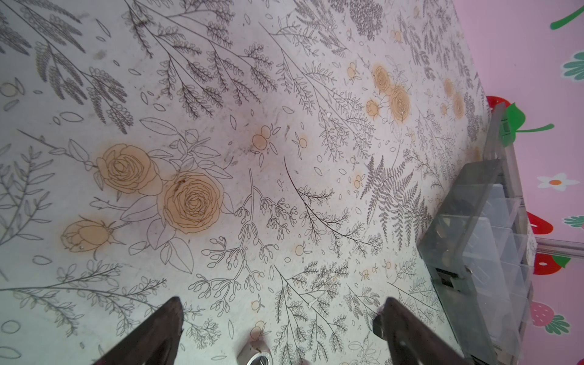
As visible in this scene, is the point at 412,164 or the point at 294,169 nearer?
the point at 294,169

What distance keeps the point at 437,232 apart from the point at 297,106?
0.829 ft

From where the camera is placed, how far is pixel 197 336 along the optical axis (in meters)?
0.142

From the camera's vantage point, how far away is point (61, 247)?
10.8 cm

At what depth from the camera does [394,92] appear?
255 mm

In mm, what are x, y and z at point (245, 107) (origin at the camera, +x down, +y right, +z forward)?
(-61, -30, 159)

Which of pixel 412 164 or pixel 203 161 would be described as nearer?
pixel 203 161

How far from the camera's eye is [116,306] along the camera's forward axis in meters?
0.120

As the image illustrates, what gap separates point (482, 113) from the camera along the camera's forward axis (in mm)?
399

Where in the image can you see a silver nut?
[255,357]

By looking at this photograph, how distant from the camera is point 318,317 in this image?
19.5 centimetres

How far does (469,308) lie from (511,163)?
0.380m

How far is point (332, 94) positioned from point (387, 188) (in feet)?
0.407

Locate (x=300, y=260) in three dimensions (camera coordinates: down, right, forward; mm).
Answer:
(58, 14, 184)

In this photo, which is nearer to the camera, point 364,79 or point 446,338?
point 364,79

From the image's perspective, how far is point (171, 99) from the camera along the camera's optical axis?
5.27 inches

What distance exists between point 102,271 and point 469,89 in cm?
54.6

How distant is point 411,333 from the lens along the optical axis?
0.072 m
